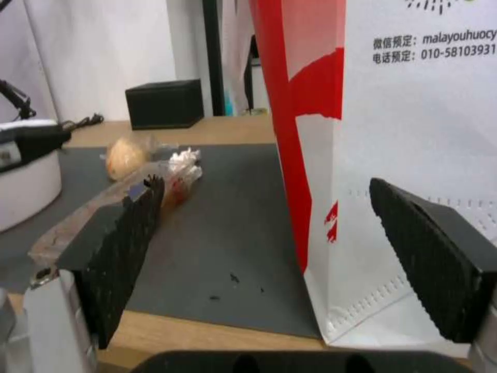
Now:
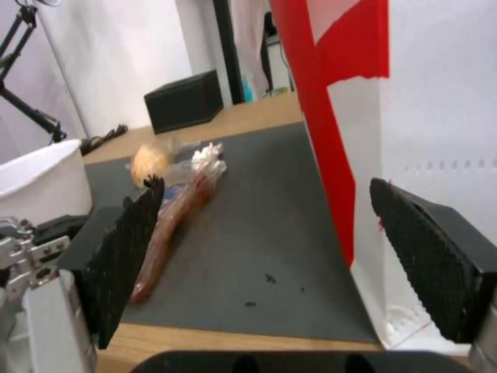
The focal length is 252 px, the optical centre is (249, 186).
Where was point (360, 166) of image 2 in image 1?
[316, 186]
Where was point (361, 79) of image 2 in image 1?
[321, 117]
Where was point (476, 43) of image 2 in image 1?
[400, 108]
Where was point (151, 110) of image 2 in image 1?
[131, 106]
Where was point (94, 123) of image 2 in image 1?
[68, 106]
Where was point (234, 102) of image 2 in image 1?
[215, 114]
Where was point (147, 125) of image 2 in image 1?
[125, 120]
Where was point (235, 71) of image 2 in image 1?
[218, 85]
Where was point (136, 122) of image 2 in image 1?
[114, 114]
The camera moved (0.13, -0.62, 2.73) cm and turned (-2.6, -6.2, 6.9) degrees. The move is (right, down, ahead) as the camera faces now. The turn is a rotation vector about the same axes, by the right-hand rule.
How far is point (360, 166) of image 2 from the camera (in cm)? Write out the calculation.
Match in image 1: (316, 186)
Lens distortion: small
Corrected for the turn = (316, 186) rotated by (2.6, 6.2, -6.9) degrees = (345, 164)
Parallax in x = 345 - 360 = -15 px
Pixels from centre = 345 - 249 = 96 px
Depth = (focal length * move right - pixels from centre * move ahead) / parallax = (252 * 0.13 - 96 * 2.73) / (-15) = (32.76 - 262.08) / (-15) = -229.32 / (-15) = 15.3 cm
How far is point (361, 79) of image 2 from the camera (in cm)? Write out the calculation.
Match in image 1: (321, 117)
Lens distortion: small, but non-square pixels can throw off triangulation
Depth by eye ≈ 13.4 cm
